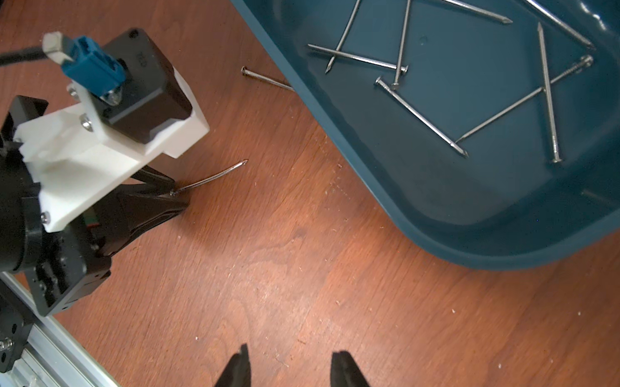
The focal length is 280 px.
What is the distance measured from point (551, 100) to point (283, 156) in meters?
0.16

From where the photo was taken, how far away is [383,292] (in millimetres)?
192

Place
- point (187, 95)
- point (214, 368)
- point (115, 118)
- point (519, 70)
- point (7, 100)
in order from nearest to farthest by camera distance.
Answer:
point (115, 118) → point (187, 95) → point (519, 70) → point (214, 368) → point (7, 100)

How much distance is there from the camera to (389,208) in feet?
0.43

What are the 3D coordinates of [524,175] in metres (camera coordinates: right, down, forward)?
(0.125, -0.009, 0.173)

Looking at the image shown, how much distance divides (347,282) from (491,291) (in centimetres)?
8.8

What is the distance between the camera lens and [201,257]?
0.745 feet

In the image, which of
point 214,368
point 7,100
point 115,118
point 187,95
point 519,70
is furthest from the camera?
point 7,100

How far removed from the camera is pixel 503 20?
0.18 metres

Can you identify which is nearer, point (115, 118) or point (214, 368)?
point (115, 118)

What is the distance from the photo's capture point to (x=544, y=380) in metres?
0.17

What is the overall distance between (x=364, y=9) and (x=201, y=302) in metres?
0.24

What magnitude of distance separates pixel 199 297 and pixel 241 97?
15.8 centimetres

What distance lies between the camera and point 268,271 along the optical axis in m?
0.21

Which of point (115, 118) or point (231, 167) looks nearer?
point (115, 118)

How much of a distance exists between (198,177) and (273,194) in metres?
0.07

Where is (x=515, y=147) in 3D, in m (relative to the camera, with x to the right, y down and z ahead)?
(0.121, -0.025, 0.176)

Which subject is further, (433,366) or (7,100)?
(7,100)

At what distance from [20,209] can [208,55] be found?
0.17 meters

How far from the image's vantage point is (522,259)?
0.12m

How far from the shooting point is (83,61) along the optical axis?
0.10 metres

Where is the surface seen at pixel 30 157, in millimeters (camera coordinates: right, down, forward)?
(-135, -16, 128)

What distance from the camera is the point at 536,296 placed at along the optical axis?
0.17 metres
